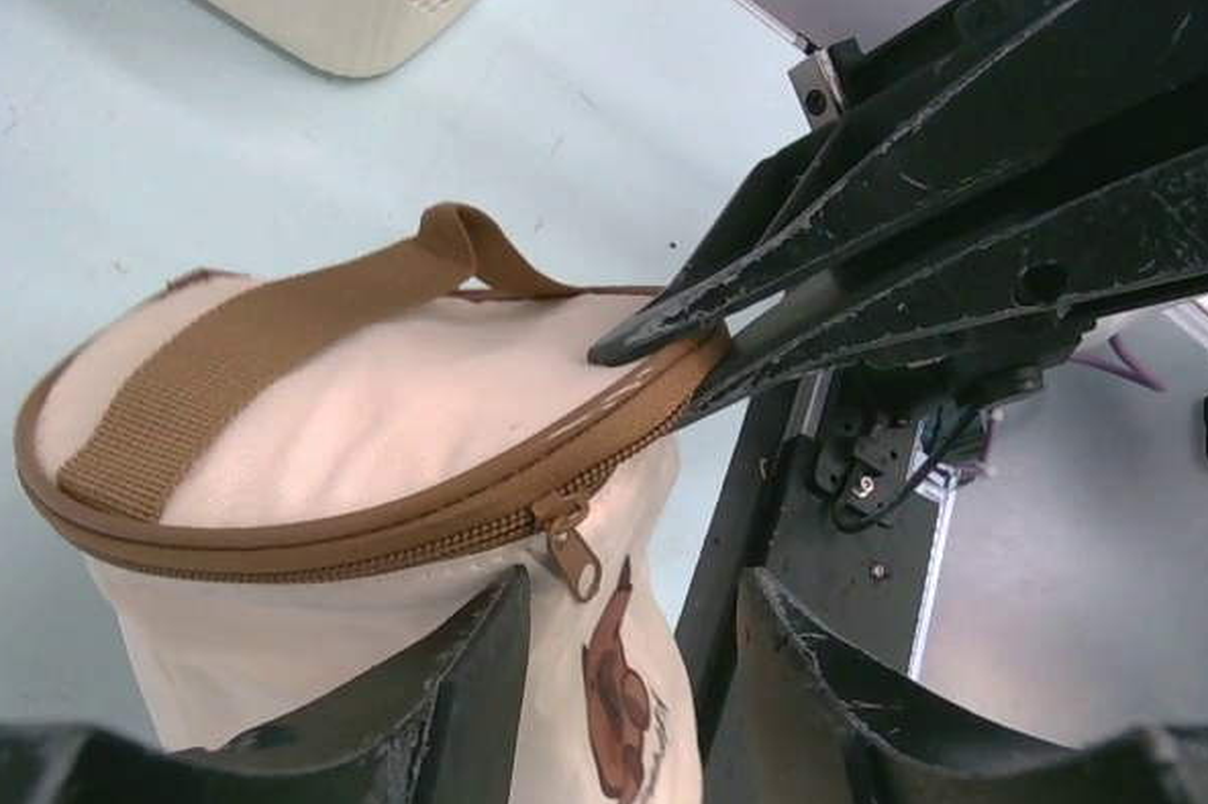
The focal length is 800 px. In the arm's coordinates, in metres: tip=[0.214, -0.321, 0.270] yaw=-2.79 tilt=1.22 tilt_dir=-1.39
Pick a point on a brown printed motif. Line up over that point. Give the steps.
Brown printed motif: at (617, 688)
Where the gripper would land: (590, 602)
Error right in the image ≈ 0.021 m
Error up in the image ≈ -0.014 m
Image right, in the arm's axes = (cos(yaw), sin(yaw)) = (cos(-2.79), sin(-2.79)) = (-0.939, -0.344)
Image up, in the arm's axes = (-sin(yaw), cos(yaw)) = (0.344, -0.939)
Move = error right · image right + error up · image up = 0.021 · (-0.939, -0.344) + (-0.014) · (0.344, -0.939) = (-0.025, 0.006) m
Goal = tip + move = (0.214, -0.321) + (-0.025, 0.006) = (0.189, -0.315) m
Length of the move = √((-0.025)² + 0.006²) = 0.026 m
Lined up already (within 0.02 m)? 0.026 ≥ 0.02, so no
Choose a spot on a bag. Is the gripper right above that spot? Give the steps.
Bag: at (294, 466)
Where the gripper would land: (590, 602)
Error right in the image ≈ -0.060 m
Error up in the image ≈ 0.020 m
Image right, in the arm's axes = (cos(yaw), sin(yaw)) = (cos(-2.79), sin(-2.79)) = (-0.939, -0.344)
Image up, in the arm's axes = (-sin(yaw), cos(yaw)) = (0.344, -0.939)
Move = error right · image right + error up · image up = -0.060 · (-0.939, -0.344) + 0.020 · (0.344, -0.939) = (0.063, 0.002) m
Goal = tip + move = (0.214, -0.321) + (0.063, 0.002) = (0.277, -0.319) m
Length of the move = √(0.063² + 0.002²) = 0.063 m
Lined up (within 0.02 m)? 0.063 ≥ 0.02, so no
